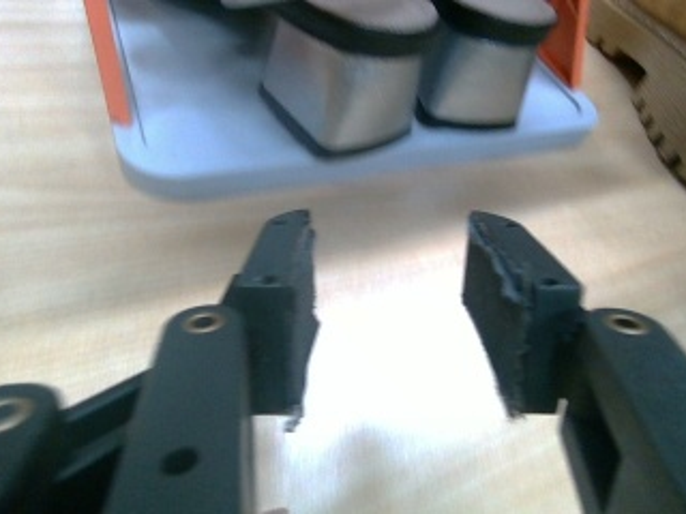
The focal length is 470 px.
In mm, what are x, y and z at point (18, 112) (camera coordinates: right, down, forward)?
(-125, -56, 182)

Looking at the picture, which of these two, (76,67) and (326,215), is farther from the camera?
(76,67)

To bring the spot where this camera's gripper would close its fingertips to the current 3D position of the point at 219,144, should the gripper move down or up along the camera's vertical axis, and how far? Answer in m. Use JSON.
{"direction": "up", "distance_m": 0.039}

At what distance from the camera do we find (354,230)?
181mm

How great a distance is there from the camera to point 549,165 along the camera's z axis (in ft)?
0.760

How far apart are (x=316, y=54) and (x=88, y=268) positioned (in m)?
0.103

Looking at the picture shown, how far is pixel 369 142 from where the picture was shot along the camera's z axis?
18.4 centimetres

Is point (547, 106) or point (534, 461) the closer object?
point (534, 461)

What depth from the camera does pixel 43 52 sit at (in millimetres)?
205

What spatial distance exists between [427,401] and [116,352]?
9.4cm

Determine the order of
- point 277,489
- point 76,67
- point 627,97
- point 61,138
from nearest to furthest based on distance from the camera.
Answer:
point 277,489 < point 61,138 < point 76,67 < point 627,97

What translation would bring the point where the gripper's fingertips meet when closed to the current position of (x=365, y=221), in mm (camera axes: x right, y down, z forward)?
(0, -9, 77)

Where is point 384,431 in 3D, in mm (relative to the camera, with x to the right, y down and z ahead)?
(13, 52, 137)

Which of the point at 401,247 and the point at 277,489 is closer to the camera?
the point at 277,489

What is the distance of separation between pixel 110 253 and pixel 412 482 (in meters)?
0.118

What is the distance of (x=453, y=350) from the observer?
0.158 meters

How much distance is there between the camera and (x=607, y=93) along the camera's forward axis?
29.1 centimetres

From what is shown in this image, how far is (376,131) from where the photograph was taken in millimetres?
182

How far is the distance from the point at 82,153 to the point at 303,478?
0.463 feet

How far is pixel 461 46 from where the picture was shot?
0.184 meters

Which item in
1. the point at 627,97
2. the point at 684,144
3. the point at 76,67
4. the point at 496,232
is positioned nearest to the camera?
the point at 496,232

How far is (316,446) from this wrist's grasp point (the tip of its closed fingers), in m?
0.065

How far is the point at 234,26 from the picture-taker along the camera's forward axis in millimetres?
234

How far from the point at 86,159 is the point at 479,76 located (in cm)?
15.8

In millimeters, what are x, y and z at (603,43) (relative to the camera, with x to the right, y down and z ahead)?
(186, -152, 323)

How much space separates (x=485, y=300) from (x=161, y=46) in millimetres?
192

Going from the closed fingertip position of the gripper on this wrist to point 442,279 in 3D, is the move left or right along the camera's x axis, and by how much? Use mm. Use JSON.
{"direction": "right", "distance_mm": 29}
